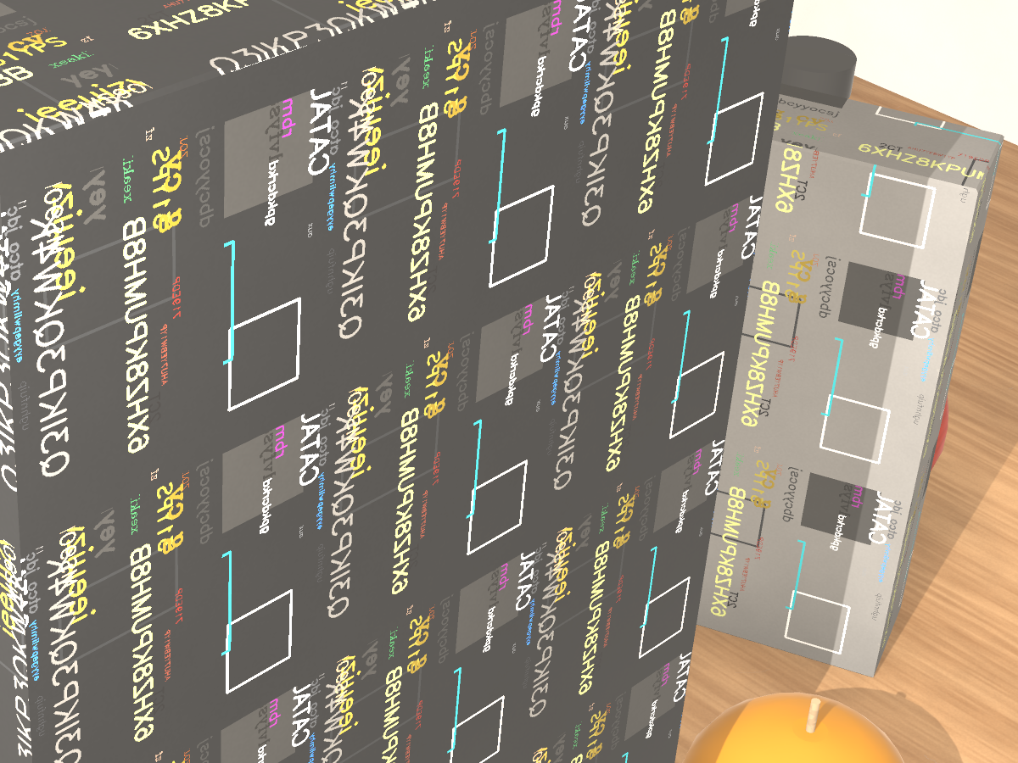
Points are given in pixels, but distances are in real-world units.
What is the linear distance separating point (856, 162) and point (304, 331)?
289 mm

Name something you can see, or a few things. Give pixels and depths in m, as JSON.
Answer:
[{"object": "box", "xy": [843, 372], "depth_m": 0.665}]

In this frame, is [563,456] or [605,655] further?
[605,655]

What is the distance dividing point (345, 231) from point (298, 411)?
3.3 cm

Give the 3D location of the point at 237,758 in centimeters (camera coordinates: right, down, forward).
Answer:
(-5.0, 7.0, 41.8)

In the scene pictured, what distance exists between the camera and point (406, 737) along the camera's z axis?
1.506 feet

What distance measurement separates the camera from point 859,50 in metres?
1.233

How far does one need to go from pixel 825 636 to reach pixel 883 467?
0.226ft

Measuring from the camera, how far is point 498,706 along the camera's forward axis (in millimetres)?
481

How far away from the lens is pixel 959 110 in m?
1.202

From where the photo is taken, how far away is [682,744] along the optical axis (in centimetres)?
68.6

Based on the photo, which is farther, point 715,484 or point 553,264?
point 715,484

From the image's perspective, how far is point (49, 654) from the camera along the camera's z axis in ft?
1.201

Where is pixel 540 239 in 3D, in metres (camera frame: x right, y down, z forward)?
(0.006, -0.026, 0.417)

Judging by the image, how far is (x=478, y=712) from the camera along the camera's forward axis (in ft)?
1.561

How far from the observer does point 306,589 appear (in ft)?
1.348

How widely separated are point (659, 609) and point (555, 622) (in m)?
0.041

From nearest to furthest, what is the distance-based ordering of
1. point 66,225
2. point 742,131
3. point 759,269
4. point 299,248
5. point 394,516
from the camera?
point 66,225
point 299,248
point 394,516
point 742,131
point 759,269
